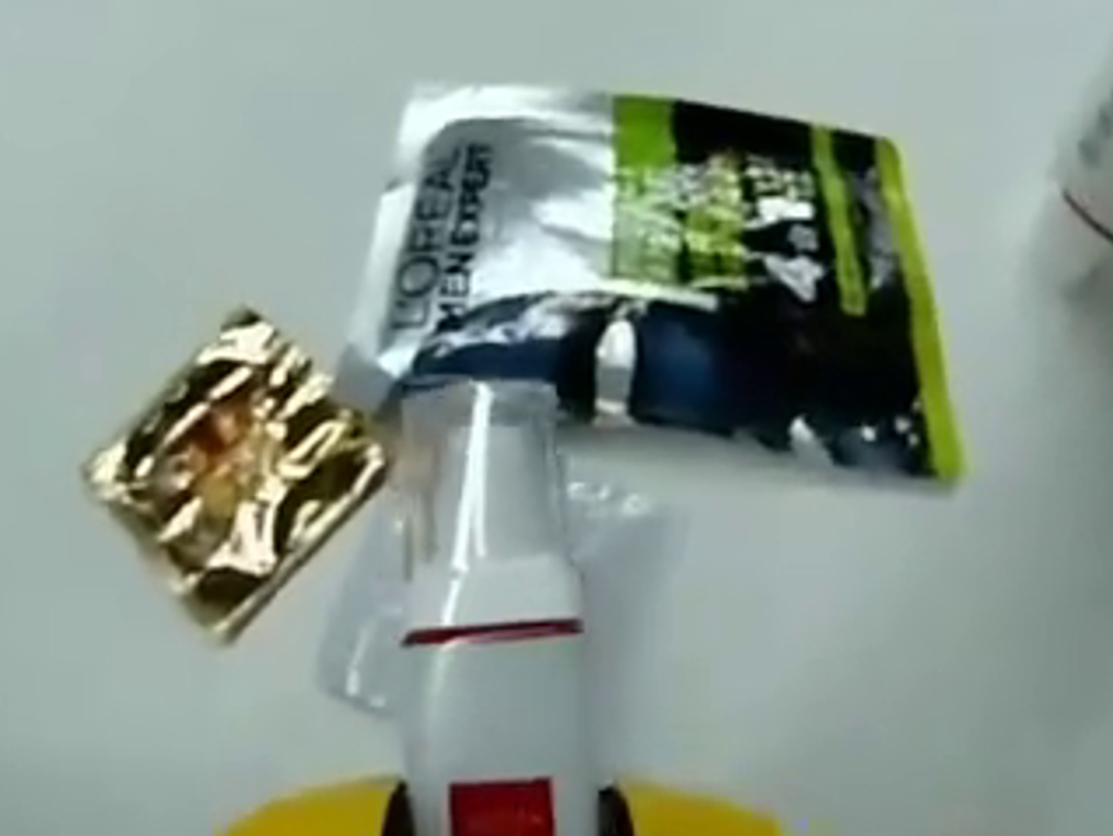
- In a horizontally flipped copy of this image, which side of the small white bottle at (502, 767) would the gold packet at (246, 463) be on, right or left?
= right
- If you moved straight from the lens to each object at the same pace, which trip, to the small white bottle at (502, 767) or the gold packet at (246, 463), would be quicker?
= the small white bottle
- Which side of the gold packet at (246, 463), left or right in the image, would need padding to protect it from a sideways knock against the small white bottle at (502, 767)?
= right
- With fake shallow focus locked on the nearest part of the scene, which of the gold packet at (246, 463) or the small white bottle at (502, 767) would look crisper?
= the small white bottle
